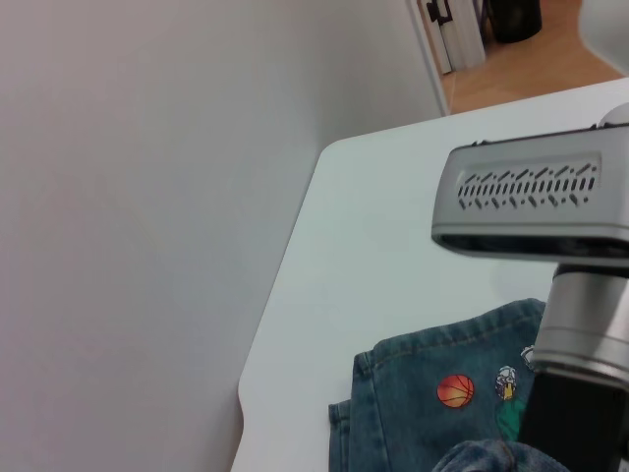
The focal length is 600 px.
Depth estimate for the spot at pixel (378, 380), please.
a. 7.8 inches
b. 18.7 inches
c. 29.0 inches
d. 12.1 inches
b. 18.7 inches
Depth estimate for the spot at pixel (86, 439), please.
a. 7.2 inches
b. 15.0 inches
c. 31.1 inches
b. 15.0 inches
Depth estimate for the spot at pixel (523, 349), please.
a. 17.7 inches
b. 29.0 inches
a. 17.7 inches
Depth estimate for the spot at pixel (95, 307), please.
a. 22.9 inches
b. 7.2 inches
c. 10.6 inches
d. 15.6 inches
d. 15.6 inches
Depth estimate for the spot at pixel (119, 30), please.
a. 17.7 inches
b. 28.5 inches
a. 17.7 inches
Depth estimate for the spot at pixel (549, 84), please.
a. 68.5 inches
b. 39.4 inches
a. 68.5 inches
